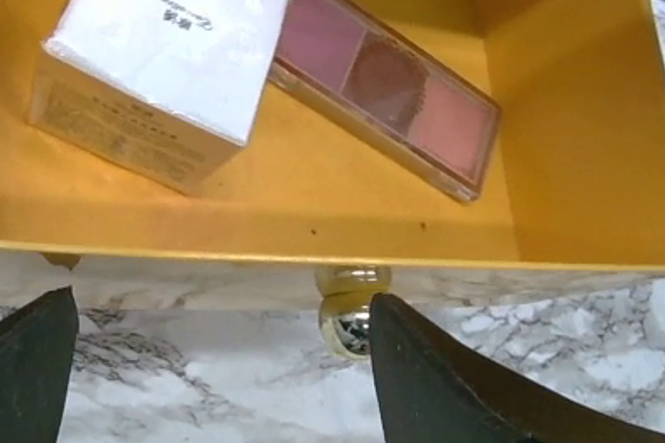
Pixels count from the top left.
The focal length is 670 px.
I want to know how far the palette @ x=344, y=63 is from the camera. From the lens, the palette @ x=344, y=63 is about 24.9 centimetres away.
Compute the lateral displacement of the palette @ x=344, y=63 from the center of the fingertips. I need to move sideways to line up with the palette @ x=344, y=63, and the move is 4.2 centimetres right.
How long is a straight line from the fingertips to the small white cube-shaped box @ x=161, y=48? The distance separating the small white cube-shaped box from the fingertips is 7.2 centimetres.
